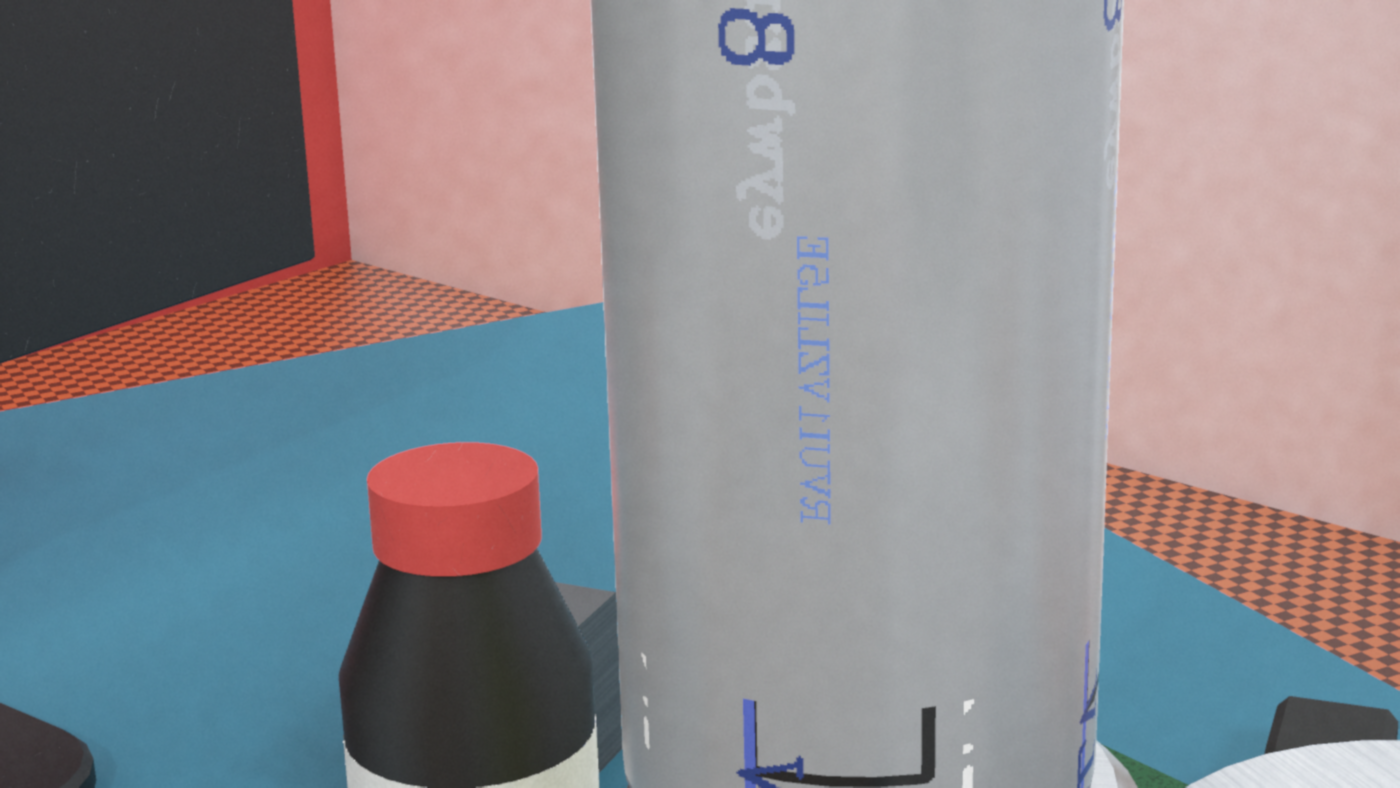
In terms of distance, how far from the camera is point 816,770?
0.28m

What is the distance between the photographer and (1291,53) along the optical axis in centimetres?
286.4

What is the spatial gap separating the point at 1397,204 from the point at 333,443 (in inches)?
90.67

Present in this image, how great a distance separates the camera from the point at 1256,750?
54.8 cm

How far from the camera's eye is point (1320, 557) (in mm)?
2910

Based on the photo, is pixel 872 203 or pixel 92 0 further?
pixel 92 0

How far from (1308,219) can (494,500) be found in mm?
2664

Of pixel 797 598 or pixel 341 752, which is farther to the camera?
pixel 341 752

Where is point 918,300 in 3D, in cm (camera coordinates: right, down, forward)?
(2.5, -1.1, 26.3)

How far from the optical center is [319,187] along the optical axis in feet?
13.80

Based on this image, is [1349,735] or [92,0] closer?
[1349,735]

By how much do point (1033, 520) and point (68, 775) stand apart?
324 mm

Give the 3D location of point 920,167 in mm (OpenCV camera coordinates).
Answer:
(25, -26, 257)

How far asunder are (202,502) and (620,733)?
215mm

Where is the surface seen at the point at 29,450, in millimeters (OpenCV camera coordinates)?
(-225, 19, 760)

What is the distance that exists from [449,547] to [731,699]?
4.44 inches

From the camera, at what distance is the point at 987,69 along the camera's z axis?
0.26m

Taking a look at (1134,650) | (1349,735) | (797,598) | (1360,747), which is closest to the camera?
(1360,747)

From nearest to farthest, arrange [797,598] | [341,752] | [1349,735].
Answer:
1. [797,598]
2. [1349,735]
3. [341,752]

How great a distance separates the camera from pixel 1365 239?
286.5 cm

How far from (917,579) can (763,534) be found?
19 millimetres

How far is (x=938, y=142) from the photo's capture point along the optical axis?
0.842 feet

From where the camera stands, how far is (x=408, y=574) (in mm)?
393
